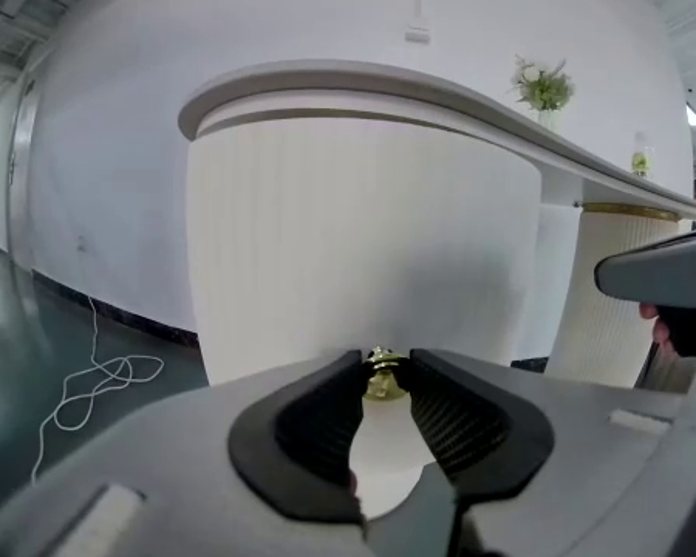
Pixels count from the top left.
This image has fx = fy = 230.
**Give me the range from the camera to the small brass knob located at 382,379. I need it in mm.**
roughly 102 mm

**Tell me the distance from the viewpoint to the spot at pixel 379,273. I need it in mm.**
roughly 105 mm

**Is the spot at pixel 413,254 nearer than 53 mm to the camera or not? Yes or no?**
no

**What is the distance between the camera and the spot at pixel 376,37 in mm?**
roughly 573 mm

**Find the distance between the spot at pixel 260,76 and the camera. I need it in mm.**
roughly 124 mm

